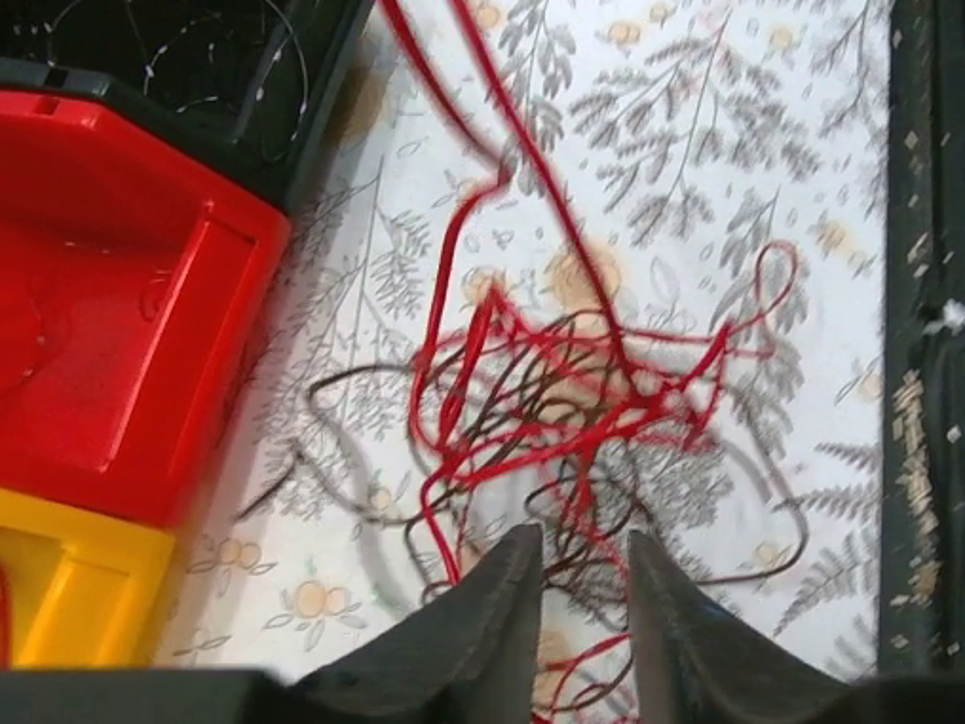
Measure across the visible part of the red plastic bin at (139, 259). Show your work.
Real span ≈ 12.1 cm
Edge pixels: (59, 500), (150, 135)
Apparent span = √((150 - 59)² + (500 - 135)²) = 376 px
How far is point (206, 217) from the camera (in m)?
0.256
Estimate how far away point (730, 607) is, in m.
0.255
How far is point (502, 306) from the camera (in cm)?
29.1
